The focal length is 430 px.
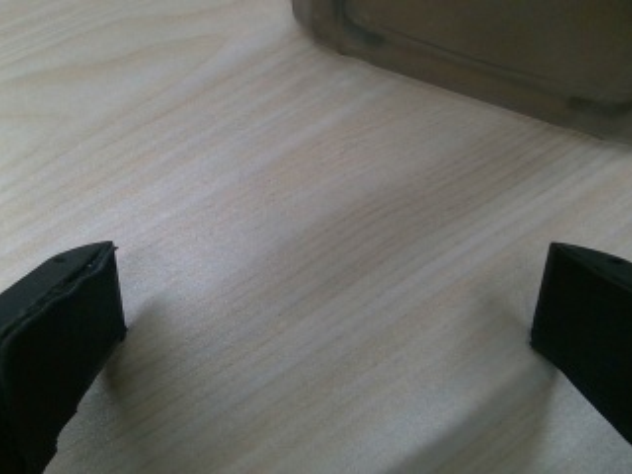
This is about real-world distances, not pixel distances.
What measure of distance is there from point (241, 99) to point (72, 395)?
9.3 cm

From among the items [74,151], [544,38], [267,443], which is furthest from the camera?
[544,38]

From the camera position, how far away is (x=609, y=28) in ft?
0.486

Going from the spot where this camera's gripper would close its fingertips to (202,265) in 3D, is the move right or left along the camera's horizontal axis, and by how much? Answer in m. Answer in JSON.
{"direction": "left", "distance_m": 0.031}

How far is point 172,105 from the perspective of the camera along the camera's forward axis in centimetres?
12.7

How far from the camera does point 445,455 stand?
90 millimetres

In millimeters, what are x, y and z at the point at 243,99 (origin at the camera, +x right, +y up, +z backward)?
(-22, 42, -129)

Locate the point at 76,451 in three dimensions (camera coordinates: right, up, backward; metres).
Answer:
(-0.050, -0.045, -0.086)

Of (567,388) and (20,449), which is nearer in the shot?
(20,449)

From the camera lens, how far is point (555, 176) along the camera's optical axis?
0.398ft

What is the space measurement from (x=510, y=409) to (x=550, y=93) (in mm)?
95

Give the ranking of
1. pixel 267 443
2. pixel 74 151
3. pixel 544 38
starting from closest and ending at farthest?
pixel 267 443, pixel 74 151, pixel 544 38

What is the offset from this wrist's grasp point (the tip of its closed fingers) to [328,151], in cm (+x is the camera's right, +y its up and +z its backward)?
(0.1, 3.2, -0.8)

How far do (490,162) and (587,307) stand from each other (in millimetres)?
59

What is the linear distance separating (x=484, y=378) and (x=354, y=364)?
0.029 m

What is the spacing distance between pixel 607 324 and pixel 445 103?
8.2 cm

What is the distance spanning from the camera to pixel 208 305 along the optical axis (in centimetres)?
10.1

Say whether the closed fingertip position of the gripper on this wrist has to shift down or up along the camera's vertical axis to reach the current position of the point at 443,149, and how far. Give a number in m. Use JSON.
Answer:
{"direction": "up", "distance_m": 0.032}

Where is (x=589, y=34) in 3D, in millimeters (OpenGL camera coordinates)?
(90, 67, -147)

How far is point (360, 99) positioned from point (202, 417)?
3.84 inches

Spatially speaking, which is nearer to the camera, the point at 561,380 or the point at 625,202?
the point at 561,380

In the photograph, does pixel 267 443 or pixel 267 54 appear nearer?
pixel 267 443

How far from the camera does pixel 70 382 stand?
6.7cm

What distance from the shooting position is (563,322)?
0.258 feet

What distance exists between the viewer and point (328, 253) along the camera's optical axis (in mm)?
108

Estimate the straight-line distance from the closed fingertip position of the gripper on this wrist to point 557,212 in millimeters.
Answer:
63

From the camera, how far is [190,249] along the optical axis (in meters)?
0.107
